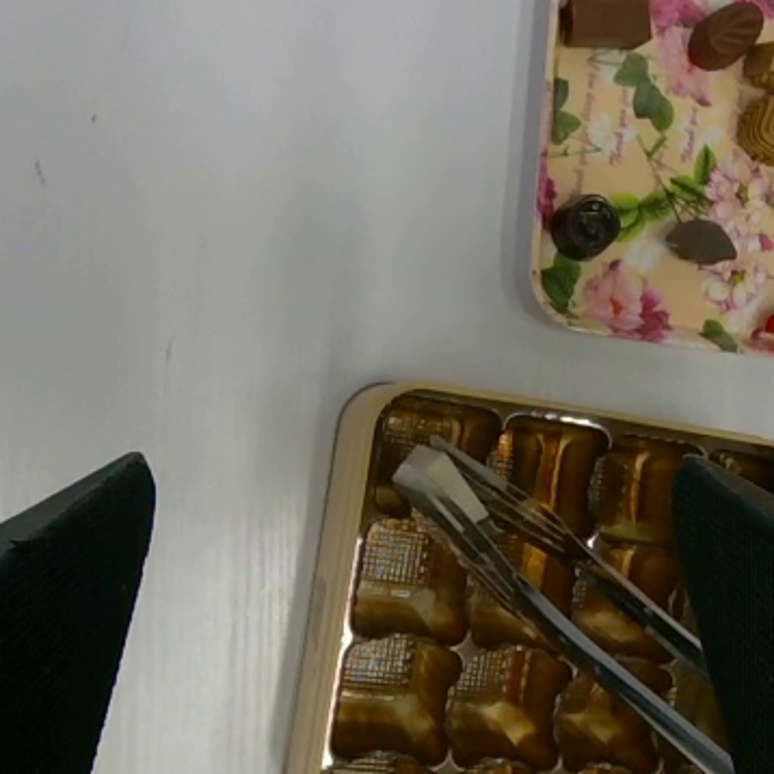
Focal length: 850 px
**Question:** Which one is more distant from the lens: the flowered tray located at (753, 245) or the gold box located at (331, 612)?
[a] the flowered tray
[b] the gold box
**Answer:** a

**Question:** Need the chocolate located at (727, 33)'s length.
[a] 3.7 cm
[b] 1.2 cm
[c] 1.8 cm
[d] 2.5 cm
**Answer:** a

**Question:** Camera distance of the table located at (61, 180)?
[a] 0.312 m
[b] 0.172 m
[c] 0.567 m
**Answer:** a

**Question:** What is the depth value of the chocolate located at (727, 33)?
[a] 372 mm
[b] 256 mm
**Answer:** a

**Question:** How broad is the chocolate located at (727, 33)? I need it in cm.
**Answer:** 2.5 cm

